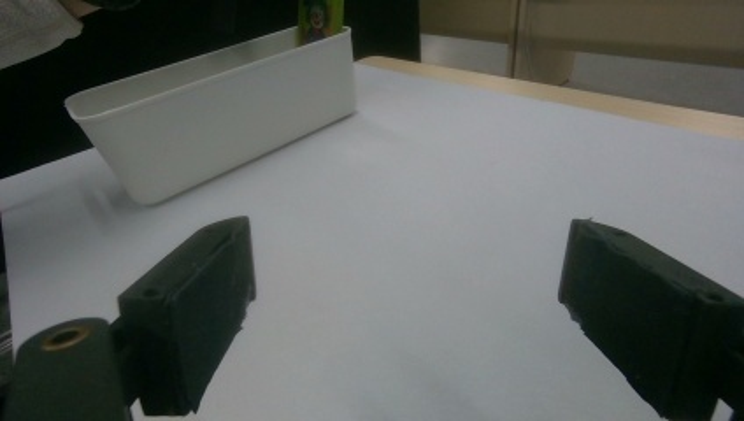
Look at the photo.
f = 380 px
**Question:** Should the bin at pixel [220, 106] go left or right if it is to be horizontally centred in this photo?
**Answer:** right

**Question:** Considering the location of the bin at pixel [220, 106], what displacement along the camera's left/right, up/down and forward/back would the case at pixel [316, 20] need to reach it? In inches, please. Count left and down and forward as positive.
**Answer:** [3.1, 4.5, -2.8]

